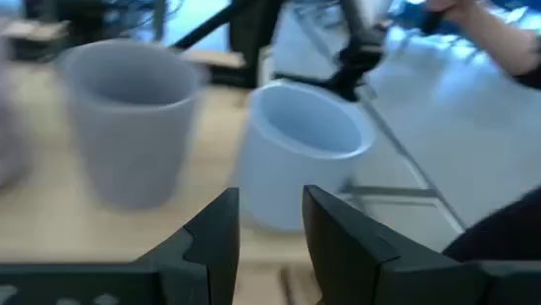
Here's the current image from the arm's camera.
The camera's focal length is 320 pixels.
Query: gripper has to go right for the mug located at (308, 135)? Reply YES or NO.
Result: YES
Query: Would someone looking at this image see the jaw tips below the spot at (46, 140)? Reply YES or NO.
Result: YES.
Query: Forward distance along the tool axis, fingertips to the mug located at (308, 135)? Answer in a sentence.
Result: Looking down the gripper's axis, the fingertips are behind the mug located at (308, 135) by 0.150 m.
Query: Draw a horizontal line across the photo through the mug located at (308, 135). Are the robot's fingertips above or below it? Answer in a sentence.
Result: In the photo, the robot's fingertips are below the mug located at (308, 135).
